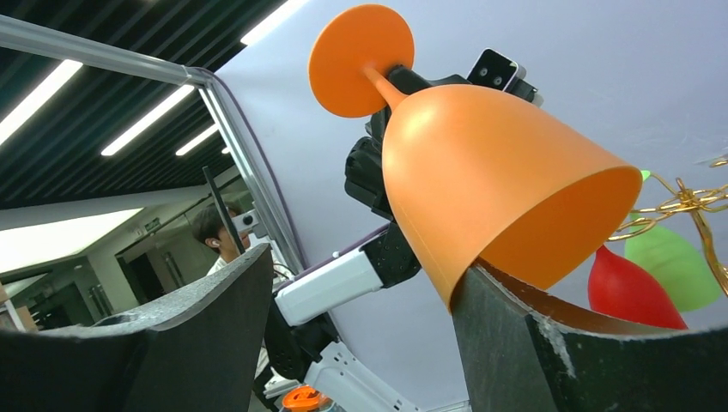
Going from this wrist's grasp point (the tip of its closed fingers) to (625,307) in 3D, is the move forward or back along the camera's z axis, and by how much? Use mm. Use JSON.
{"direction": "forward", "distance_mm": 259}

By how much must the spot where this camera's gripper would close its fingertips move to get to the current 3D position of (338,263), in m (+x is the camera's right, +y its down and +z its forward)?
(-0.028, 0.054, 0.314)

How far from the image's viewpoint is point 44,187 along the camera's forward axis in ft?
11.38

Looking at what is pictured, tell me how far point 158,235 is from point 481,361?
18.998ft

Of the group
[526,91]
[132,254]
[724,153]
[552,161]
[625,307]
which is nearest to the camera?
[552,161]

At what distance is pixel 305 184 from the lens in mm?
848

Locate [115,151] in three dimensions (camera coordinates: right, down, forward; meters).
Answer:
(-2.369, -0.536, 3.535)

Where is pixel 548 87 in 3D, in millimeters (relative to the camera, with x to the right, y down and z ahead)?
(334, -214, 663)

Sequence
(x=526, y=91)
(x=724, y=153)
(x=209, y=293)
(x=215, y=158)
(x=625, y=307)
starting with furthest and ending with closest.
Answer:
(x=215, y=158)
(x=724, y=153)
(x=625, y=307)
(x=526, y=91)
(x=209, y=293)

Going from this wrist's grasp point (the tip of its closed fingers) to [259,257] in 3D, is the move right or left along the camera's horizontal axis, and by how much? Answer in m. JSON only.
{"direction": "left", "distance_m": 0.033}

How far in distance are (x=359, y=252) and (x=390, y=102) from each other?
24.4cm

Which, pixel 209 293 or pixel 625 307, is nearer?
pixel 209 293

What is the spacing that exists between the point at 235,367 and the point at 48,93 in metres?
3.21

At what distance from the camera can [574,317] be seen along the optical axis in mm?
74

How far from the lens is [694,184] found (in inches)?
24.16

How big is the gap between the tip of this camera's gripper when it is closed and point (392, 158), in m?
0.05

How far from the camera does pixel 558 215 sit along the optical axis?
0.573ft

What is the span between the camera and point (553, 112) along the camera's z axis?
666 mm

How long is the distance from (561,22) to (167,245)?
5.46m

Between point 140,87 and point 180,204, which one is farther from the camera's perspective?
point 180,204

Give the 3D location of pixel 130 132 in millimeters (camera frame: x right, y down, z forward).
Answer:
(-2131, -686, 3382)

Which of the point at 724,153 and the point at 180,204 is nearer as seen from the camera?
the point at 724,153

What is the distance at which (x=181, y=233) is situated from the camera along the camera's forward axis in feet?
16.53

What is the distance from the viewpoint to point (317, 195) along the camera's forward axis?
2.761ft

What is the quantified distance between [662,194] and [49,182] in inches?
174.89

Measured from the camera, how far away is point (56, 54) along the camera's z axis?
0.56m

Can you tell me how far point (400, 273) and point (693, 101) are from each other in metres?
0.58
